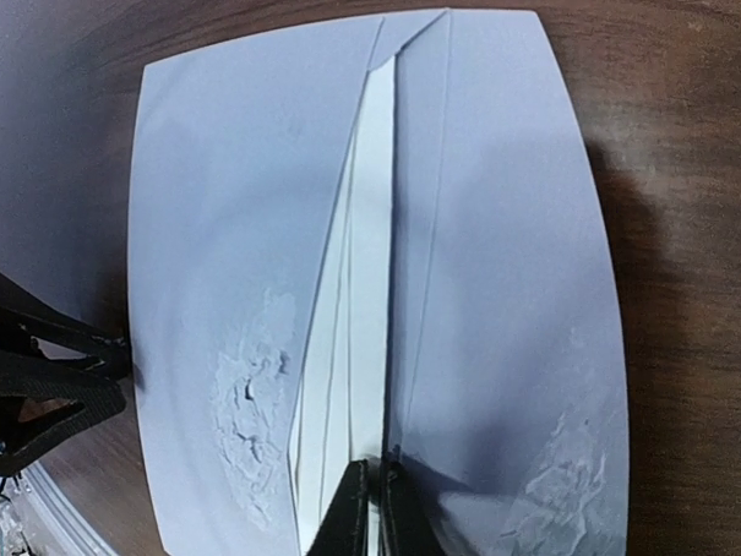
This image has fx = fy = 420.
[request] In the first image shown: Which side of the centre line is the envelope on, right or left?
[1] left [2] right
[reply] [2] right
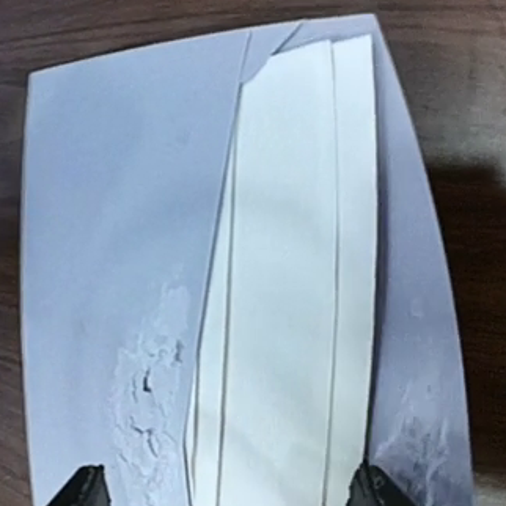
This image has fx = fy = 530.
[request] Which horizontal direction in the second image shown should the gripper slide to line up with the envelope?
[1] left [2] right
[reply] [1] left
